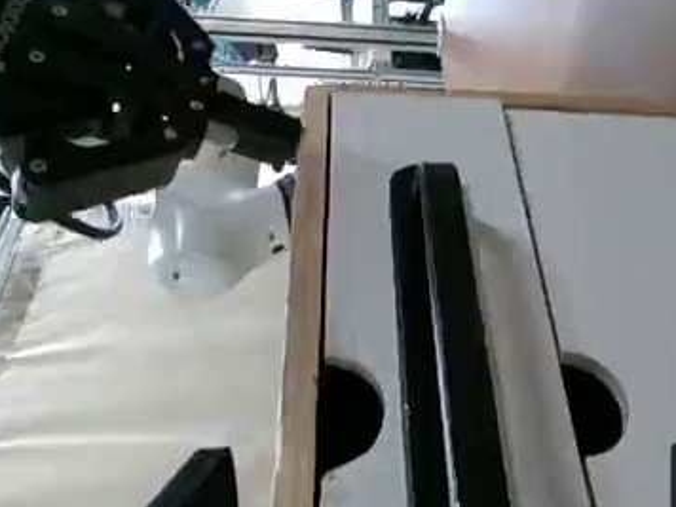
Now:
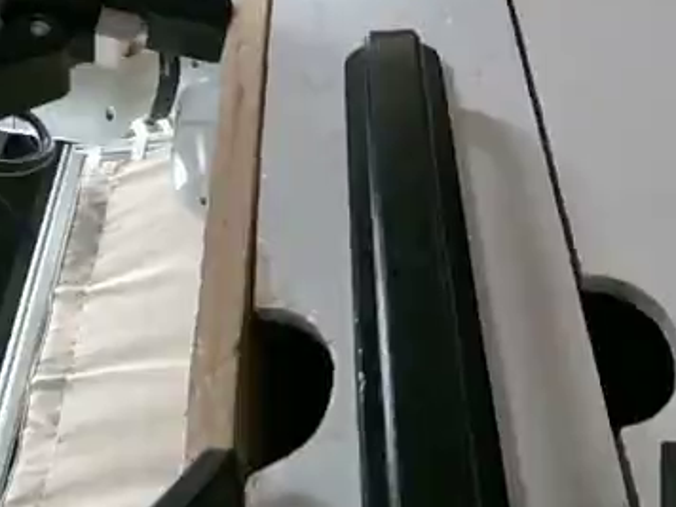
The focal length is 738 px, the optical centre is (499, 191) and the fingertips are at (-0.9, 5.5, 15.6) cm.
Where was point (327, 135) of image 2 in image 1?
[377, 231]
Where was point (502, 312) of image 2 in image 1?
[503, 370]
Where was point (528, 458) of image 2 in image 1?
[520, 473]
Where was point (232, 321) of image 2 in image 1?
[313, 362]
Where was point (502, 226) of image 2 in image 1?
[504, 309]
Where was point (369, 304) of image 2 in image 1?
[419, 357]
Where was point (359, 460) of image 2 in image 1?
[405, 465]
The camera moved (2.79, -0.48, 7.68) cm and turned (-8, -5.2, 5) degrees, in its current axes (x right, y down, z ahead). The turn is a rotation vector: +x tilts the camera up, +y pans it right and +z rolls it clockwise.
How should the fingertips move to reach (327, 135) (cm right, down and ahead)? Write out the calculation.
In image 1: (377, 231)
Lens distortion: small
Without the rotation = (377, 231) rotated by (8, 5.2, -5) degrees = (444, 135)
Shift in x = 444 − 327 = 117 px
Pixels from centre = 444 − 499 = -55 px
Depth = (focal length × move right − pixels from centre × move ahead) / shift = (738 × 2.79 − (-55) × 7.68) / 117 = (2059.02 − (-422.4)) / 117 = 2481.42 / 117 = 21.2 cm
Right of the camera = (x − centre x) × depth / focal length = (327 − 499) × 21.2 / 738 = -4.9 cm
Down from the camera = (y − centre y) × depth / focal length = (135 − 191) × 21.2 / 738 = -1.6 cm
From the fingertips = (right, down, depth) − fingertips = (-4.9, -1.6, 21.2) − (-0.9, 5.5, 15.6) = (-4.0, -7.1, 5.6) cm
Between the fingers? no
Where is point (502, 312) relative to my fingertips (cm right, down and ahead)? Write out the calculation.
In image 1: (503, 370)
Lens distortion: small
Without the rotation = (503, 370) rotated by (8, 5.2, -5) degrees = (580, 261)
Shift in x = 580 − 502 = 78 px
Pixels from centre = 580 − 499 = 81 px
Depth = (focal length × move right − pixels from centre × move ahead) / shift = (738 × 2.79 − 81 × 7.68) / 78 = (2059.02 − 622.08) / 78 = 1436.94 / 78 = 18.4 cm
Right of the camera = (x − centre x) × depth / focal length = (502 − 499) × 18.4 / 738 = 0.1 cm
Down from the camera = (y − centre y) × depth / focal length = (312 − 191) × 18.4 / 738 = 3.0 cm
From the fingertips = (right, down, depth) − fingertips = (0.1, 3.0, 18.4) − (-0.9, 5.5, 15.6) = (1.0, -2.5, 2.8) cm
Between the fingers? no
